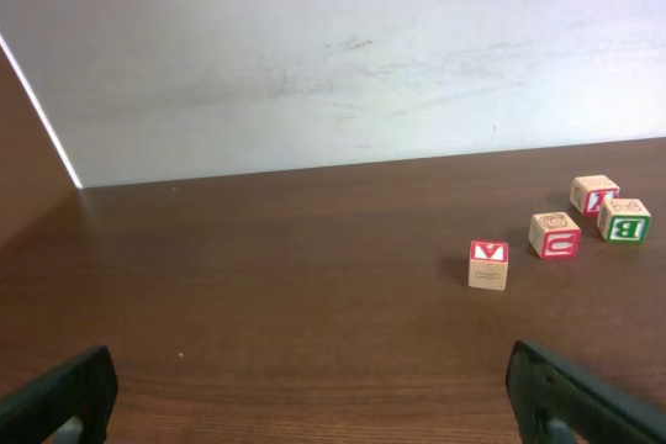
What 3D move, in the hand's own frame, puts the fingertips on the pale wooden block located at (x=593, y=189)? Right by 11.3 inches / down by 3.0 inches / forward by 12.2 inches.
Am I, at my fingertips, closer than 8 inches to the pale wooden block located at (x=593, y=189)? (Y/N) N.
